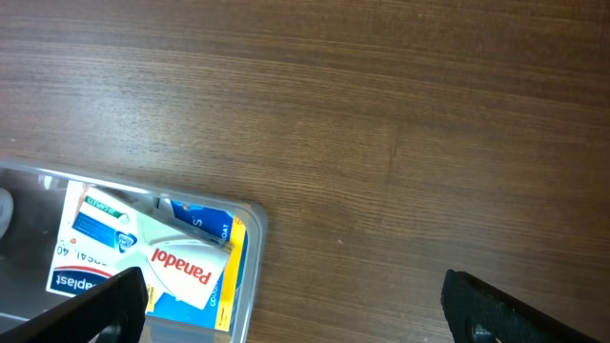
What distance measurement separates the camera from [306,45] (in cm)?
29.5

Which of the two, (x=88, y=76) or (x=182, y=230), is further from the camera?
(x=88, y=76)

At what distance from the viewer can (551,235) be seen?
0.908 feet

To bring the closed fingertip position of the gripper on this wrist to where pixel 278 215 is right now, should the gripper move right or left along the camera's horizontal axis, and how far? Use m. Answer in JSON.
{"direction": "left", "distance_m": 0.022}

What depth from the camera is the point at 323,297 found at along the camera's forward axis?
0.956ft

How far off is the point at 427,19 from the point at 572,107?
0.501ft

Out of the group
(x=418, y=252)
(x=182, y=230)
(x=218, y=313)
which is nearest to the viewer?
(x=182, y=230)

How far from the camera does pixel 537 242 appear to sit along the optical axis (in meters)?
0.278

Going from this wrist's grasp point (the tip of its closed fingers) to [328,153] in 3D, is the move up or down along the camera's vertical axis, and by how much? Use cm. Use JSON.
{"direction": "up", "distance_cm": 5.1}

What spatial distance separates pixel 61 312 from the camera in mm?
64

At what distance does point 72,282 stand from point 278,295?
18.1cm

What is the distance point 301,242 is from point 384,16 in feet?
0.746

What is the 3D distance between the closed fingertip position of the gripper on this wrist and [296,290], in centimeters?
21.4

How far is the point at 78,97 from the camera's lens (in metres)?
0.312

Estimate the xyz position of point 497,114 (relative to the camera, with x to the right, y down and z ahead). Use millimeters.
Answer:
(179, -51, 281)

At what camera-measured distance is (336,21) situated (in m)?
0.293

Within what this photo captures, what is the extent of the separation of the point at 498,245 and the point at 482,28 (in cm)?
20.1

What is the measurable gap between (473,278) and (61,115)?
1.253 feet

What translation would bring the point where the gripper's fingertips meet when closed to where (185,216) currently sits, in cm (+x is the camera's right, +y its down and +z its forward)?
(-10.0, 0.5, 17.0)

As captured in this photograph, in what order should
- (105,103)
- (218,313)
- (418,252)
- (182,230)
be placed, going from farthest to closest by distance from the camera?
(105,103)
(418,252)
(218,313)
(182,230)

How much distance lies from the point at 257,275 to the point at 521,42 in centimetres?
32.8

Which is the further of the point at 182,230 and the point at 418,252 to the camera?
the point at 418,252

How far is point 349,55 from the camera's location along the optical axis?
292 mm

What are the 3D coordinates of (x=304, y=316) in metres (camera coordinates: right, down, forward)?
(0.002, 0.139, 0.292)

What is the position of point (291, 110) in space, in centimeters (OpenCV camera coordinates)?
(-1.0, -5.8, 29.5)

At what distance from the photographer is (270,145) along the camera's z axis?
296 mm

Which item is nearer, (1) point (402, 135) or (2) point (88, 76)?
(1) point (402, 135)
